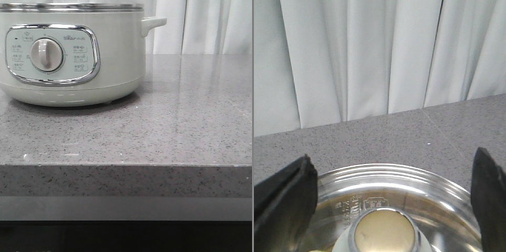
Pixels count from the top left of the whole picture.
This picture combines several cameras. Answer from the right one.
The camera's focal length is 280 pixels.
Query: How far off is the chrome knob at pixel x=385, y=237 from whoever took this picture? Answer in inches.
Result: 6.8
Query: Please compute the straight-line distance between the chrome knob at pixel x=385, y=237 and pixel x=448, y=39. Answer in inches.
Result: 19.3
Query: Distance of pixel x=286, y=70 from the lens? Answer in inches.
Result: 19.5
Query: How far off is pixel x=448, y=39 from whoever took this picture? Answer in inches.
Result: 22.5
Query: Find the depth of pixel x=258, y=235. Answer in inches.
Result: 2.9
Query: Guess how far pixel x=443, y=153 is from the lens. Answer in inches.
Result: 20.8
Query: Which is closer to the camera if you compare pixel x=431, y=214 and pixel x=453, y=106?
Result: pixel x=431, y=214
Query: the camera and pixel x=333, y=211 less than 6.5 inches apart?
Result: Nope
